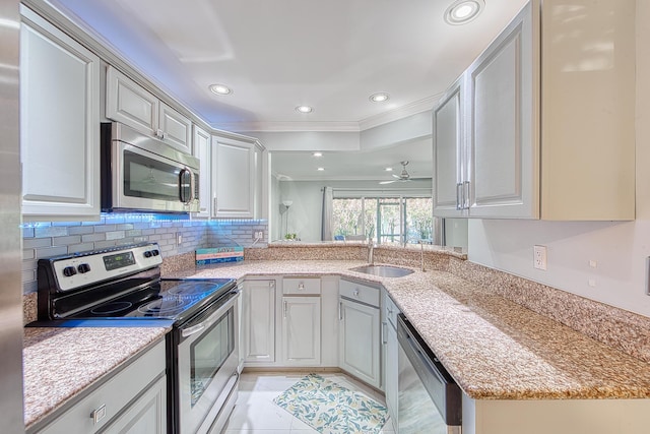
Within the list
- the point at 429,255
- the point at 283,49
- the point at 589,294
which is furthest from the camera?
the point at 429,255

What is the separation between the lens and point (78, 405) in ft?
2.61

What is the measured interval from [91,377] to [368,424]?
5.44ft

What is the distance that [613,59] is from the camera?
2.94ft

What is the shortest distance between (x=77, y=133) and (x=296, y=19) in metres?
1.13

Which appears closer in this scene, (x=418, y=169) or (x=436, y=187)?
(x=436, y=187)

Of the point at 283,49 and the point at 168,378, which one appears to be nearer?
the point at 168,378

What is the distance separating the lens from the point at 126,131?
134 cm

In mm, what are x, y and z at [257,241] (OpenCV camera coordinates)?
(-725, 262, 2975)

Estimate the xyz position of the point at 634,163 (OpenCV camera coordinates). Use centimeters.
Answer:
(100, -17, 90)

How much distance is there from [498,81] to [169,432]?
2.00 m

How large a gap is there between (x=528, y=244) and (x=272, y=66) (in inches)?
72.3

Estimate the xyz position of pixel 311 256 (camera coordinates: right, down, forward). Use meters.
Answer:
(-0.15, 0.42, 2.95)

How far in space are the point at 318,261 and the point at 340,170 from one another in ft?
10.5

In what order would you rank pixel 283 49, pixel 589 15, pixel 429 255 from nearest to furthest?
pixel 589 15 → pixel 283 49 → pixel 429 255

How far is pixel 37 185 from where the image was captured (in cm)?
98

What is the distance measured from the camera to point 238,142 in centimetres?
259

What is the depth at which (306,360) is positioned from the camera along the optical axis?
7.70 feet

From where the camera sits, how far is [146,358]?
3.53 feet

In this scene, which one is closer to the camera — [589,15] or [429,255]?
[589,15]

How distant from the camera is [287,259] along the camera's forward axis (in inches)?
116

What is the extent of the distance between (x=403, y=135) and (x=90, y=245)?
249 centimetres

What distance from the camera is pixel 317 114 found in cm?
270
